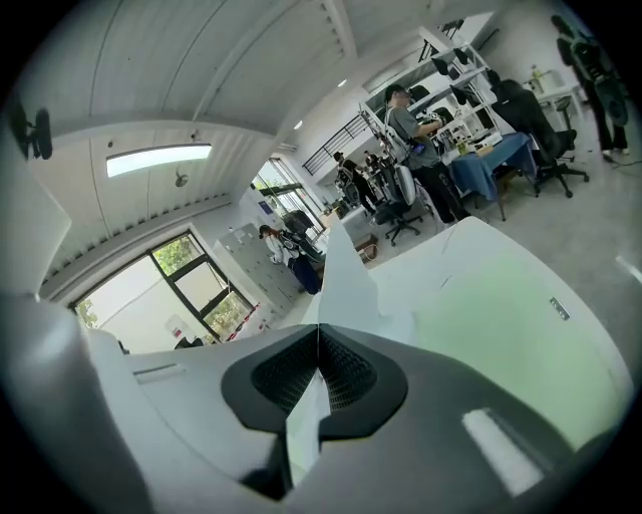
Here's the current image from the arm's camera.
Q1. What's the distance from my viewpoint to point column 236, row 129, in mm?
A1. About 1556 mm.

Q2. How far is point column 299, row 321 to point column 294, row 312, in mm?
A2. About 402 mm.

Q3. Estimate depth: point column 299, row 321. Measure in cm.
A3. About 216.9 cm.

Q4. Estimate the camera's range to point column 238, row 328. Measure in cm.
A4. About 236.3 cm.

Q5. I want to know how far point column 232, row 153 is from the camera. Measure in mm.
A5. About 2150 mm.

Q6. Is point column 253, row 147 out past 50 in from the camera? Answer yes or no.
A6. Yes.

